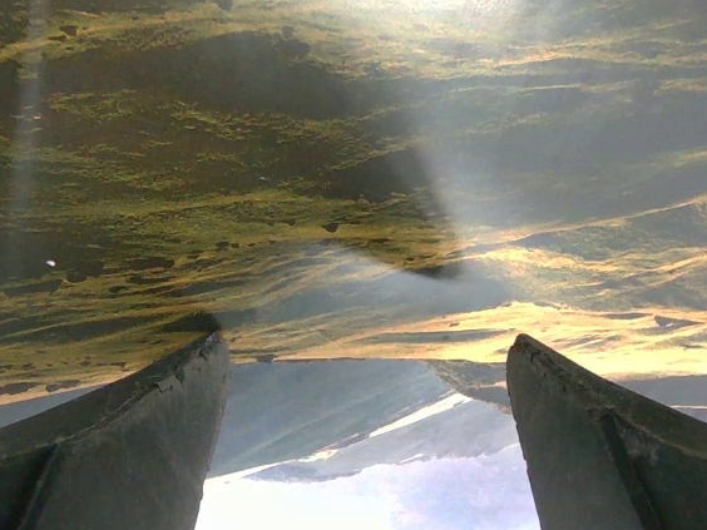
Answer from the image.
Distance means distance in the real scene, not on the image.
The spot at pixel (341,236) and the spot at pixel (303,416) sit about 3 inches from each other.
The spot at pixel (218,174) sits 5 inches from the camera.
In terms of distance to the camera, between the spot at pixel (74,88) and the spot at pixel (341,236) the larger belongs to the spot at pixel (341,236).
Compared with the spot at pixel (290,176), the spot at pixel (583,202) is farther from the lens by 1 inch.
The spot at pixel (490,449) has a depth from the camera of 9 inches.
In this image, the depth of the spot at pixel (303,416) is roughly 7 inches.
The distance of the spot at pixel (583,202) from the spot at pixel (74,88) is about 5 inches.
